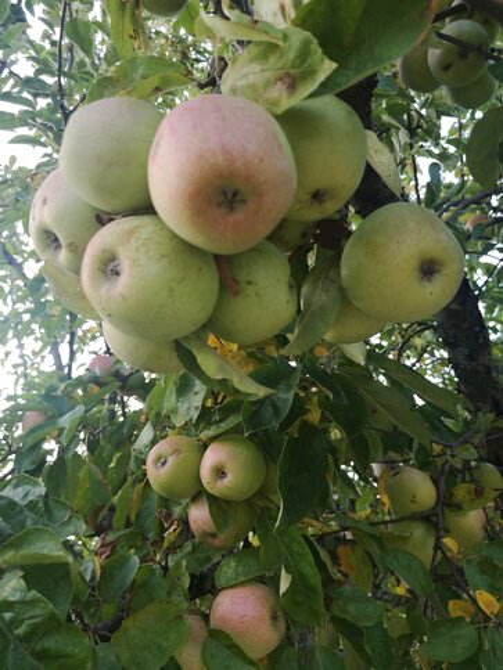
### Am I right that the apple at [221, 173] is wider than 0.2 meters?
no

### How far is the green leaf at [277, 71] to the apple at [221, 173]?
0.061 meters

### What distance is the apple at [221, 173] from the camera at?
0.443 meters

